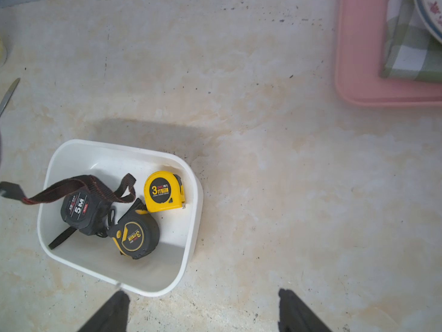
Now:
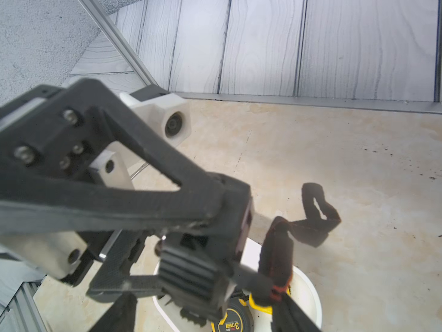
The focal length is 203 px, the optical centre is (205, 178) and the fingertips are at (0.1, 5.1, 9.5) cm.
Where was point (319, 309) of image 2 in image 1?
[195, 185]
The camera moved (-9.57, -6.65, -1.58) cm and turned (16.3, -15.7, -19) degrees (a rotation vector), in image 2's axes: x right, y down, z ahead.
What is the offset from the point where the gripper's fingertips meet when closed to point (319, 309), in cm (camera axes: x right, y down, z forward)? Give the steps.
Same point in image 1: (195, 185)
Lens distortion: small
Corrected for the turn = (195, 185) rotated by (-16.3, 15.7, 19) degrees = (240, 251)
Parallax in x = 240 - 319 = -79 px
Pixels from centre = 240 - 205 = 35 px
Depth = (focal length * move right - pixels from centre * move ahead) / parallax = (203 * (-9.57) - 35 * (-1.58)) / (-79) = (-1942.71 - (-55.3)) / (-79) = -1887.41 / (-79) = 23.9 cm
Right of the camera ≈ 13.6 cm
Down from the camera ≈ 14.4 cm
From the fingertips = (right, down, depth) - fingertips = (13.6, 14.4, 23.9) - (0.1, 5.1, 9.5) = (13.5, 9.3, 14.4) cm
Between the fingers? no
